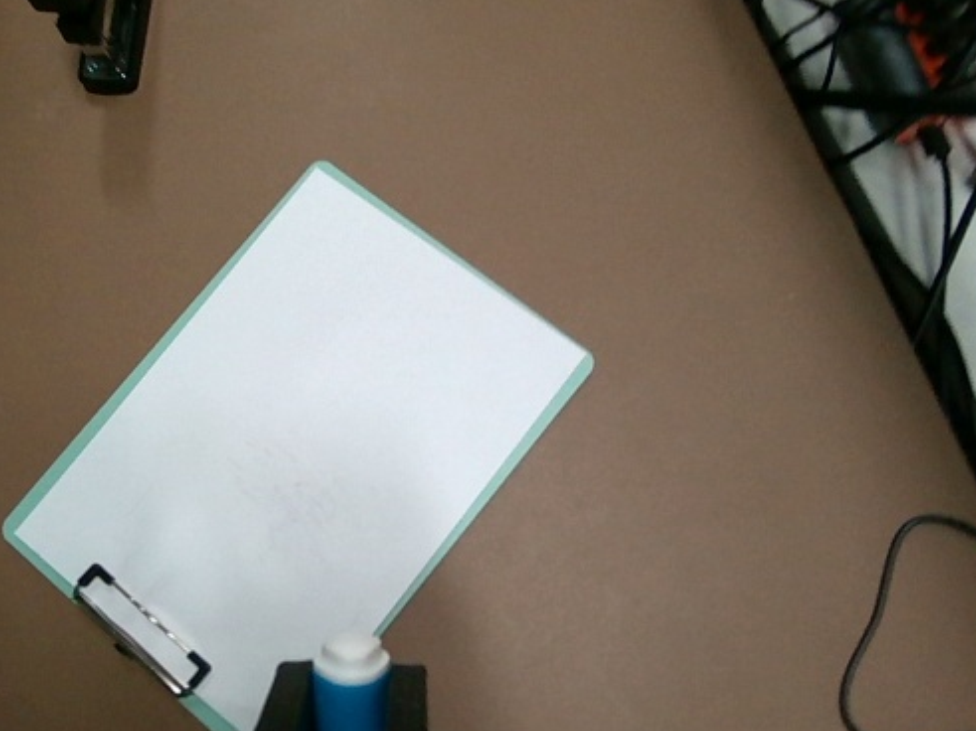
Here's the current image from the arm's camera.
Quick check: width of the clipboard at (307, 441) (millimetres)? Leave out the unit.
305
